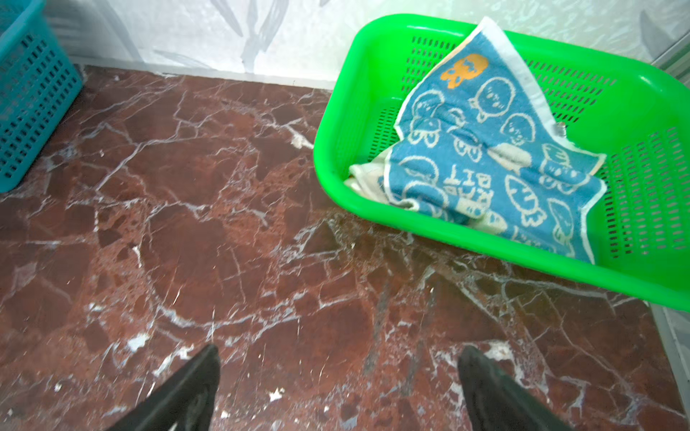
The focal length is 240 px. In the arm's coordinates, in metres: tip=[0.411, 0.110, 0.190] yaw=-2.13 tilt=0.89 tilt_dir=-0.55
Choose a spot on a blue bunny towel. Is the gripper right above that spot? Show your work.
Blue bunny towel: pixel (485, 160)
Going straight down, the gripper lands at: (335, 343)
Offset right in the picture: about 0.187 m
Offset up in the picture: about 0.193 m
Picture right, in the arm's axes = (cos(yaw), sin(yaw)) = (cos(-2.13), sin(-2.13)) = (-0.531, -0.848)
Picture up, in the arm's axes = (-sin(yaw), cos(yaw)) = (0.848, -0.531)
Move = offset right * picture right + offset up * picture up = 0.187 * (-0.531, -0.848) + 0.193 * (0.848, -0.531) = (0.064, -0.261) m
Goal = tip + move = (0.411, 0.110) + (0.064, -0.261) = (0.475, -0.151) m
Length of the move = sqrt(0.064^2 + (-0.261)^2) = 0.269 m
Lined up (within 0.02 m)? 0.269 >= 0.02, so no
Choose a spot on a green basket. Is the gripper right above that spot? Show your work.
Green basket: pixel (324, 156)
Going straight down, the gripper lands at: (335, 343)
Offset right in the picture: about -0.010 m
Offset up in the picture: about 0.152 m
Picture right, in the arm's axes = (cos(yaw), sin(yaw)) = (cos(-2.13), sin(-2.13)) = (-0.531, -0.848)
Picture up, in the arm's axes = (-sin(yaw), cos(yaw)) = (0.848, -0.531)
Move = offset right * picture right + offset up * picture up = -0.010 * (-0.531, -0.848) + 0.152 * (0.848, -0.531) = (0.134, -0.072) m
Goal = tip + move = (0.411, 0.110) + (0.134, -0.072) = (0.545, 0.038) m
Length of the move = sqrt(0.134^2 + (-0.072)^2) = 0.152 m
Lined up (within 0.02 m)? 0.152 >= 0.02, so no
